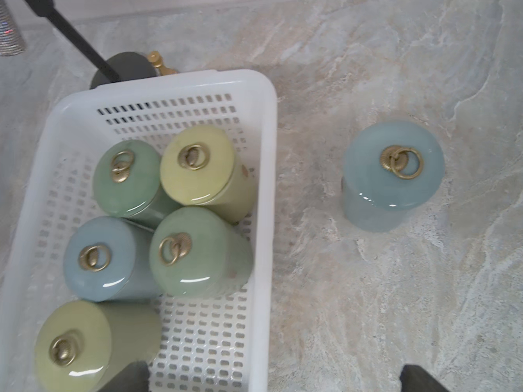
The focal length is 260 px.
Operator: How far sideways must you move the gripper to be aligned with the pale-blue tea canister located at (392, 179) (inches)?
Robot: right by 3.8 inches
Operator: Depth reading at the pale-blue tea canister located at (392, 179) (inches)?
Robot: about 8.6 inches
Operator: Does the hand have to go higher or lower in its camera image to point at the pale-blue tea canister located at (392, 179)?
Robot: up
